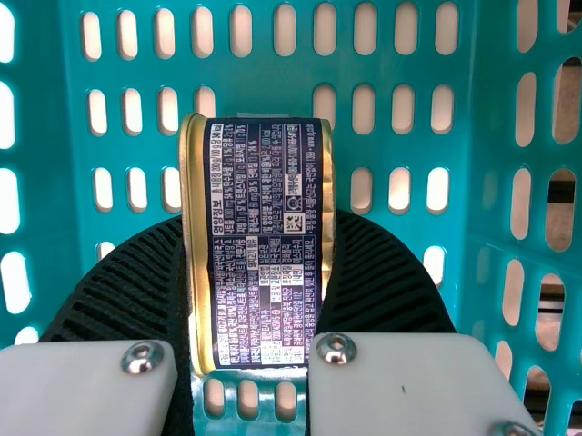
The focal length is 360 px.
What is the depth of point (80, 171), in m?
0.176
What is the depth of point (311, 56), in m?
0.165
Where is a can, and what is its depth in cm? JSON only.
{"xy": [257, 174], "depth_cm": 11.6}
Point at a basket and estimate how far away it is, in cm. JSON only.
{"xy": [435, 90], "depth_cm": 16.4}
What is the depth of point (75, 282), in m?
0.180
